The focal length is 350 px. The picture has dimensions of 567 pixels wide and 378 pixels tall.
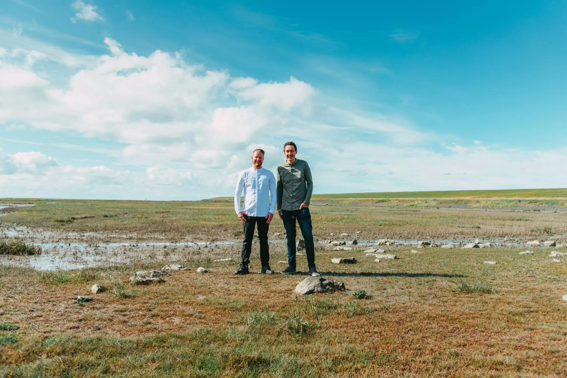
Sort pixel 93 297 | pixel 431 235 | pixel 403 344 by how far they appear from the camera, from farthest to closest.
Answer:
pixel 431 235, pixel 93 297, pixel 403 344

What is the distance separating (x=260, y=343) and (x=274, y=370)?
0.68 metres

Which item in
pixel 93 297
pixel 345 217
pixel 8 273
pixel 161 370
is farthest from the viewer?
pixel 345 217

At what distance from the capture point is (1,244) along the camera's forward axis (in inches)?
539

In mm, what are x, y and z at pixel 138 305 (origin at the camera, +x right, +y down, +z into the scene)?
(-2385, 1928, 5707)

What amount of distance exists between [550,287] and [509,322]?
2905 mm

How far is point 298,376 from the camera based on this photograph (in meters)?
3.57

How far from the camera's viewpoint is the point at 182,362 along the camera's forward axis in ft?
12.3

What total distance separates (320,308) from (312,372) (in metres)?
2.01

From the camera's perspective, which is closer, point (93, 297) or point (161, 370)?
point (161, 370)

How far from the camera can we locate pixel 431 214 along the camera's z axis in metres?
40.0

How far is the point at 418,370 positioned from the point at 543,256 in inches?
408

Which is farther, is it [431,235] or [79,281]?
[431,235]

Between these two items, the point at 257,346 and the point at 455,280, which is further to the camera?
the point at 455,280

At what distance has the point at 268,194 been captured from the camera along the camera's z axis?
855cm

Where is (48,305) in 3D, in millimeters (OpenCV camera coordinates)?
(-3806, 1895, 5617)

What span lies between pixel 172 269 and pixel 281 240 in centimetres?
1060

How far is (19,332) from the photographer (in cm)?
436

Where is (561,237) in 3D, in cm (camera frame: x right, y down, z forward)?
(1565, 275, 1953)

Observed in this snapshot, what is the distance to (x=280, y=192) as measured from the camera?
8508 millimetres

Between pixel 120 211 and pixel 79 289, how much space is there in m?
44.7

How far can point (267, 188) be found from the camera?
852 centimetres

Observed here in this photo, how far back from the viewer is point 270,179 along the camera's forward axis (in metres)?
8.57
